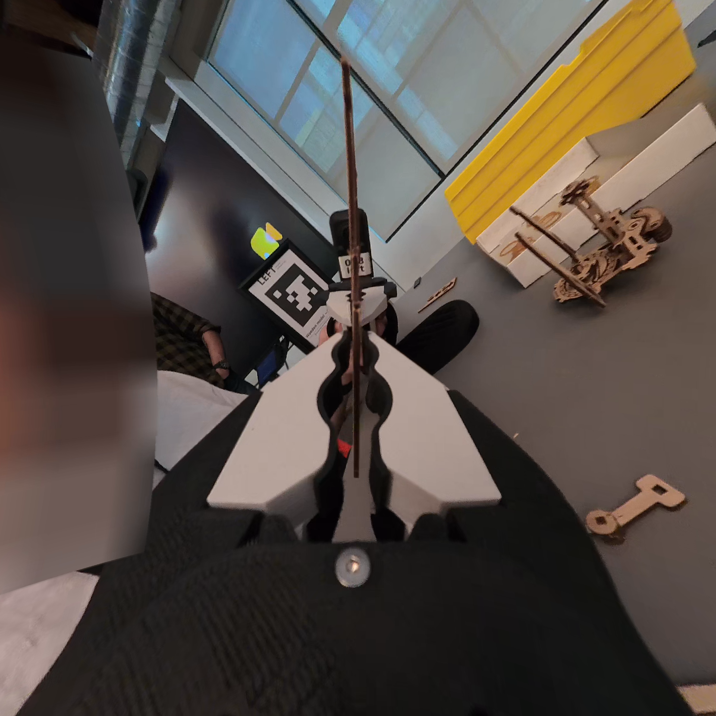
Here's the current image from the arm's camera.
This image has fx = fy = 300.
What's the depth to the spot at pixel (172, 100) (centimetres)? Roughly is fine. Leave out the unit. 241
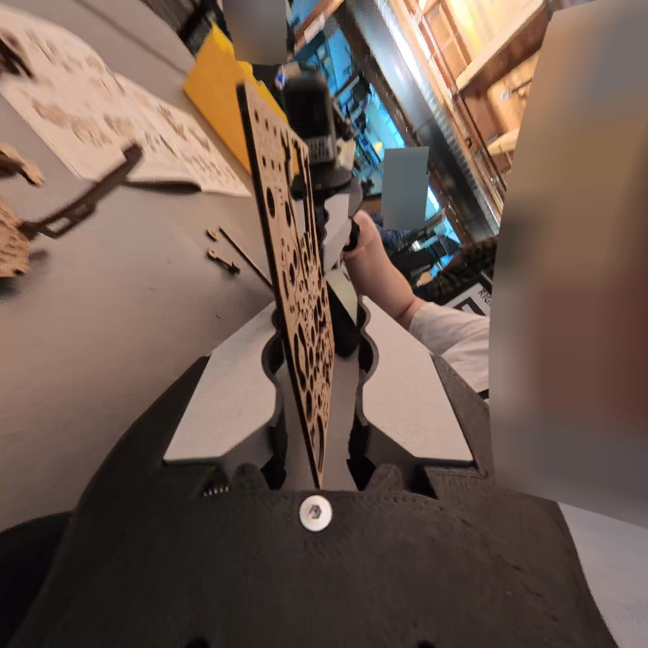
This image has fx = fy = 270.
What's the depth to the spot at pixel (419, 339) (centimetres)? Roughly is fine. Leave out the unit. 45
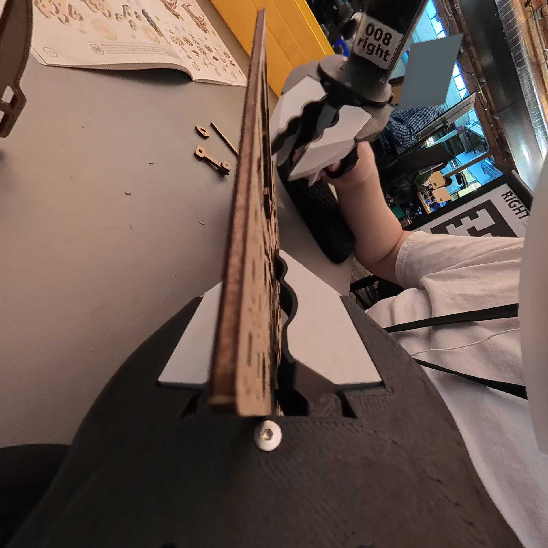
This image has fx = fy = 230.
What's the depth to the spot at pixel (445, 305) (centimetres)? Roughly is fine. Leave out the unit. 29
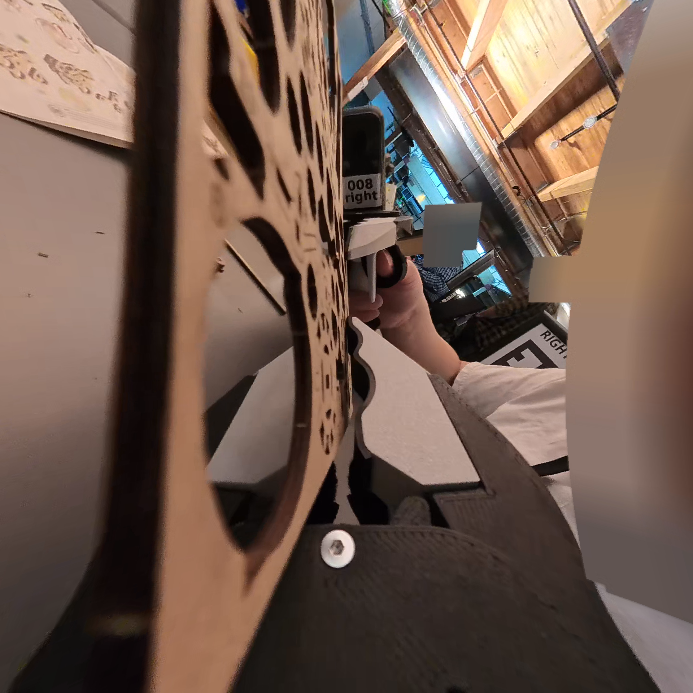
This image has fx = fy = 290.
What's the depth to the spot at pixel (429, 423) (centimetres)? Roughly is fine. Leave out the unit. 8
